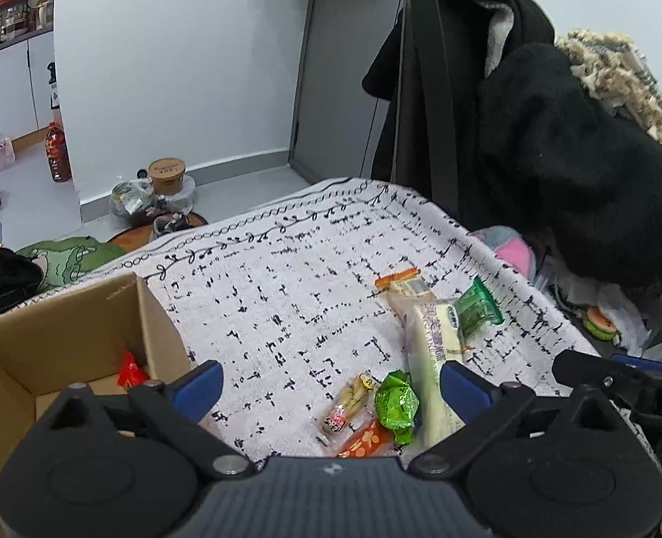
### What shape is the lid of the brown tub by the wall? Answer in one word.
Round

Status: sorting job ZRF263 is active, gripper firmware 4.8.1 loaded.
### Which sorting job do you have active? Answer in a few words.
Sorting job ZRF263

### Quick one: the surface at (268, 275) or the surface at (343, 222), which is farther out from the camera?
surface at (343, 222)

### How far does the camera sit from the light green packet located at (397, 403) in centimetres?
22.8

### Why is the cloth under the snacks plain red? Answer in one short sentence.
The cloth isn't plain red; it's white with black markings.

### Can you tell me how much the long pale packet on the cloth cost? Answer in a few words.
Can't tell from the photo

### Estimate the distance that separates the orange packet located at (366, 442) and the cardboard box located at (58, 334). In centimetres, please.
22.9

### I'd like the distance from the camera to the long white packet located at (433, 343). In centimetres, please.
24.5

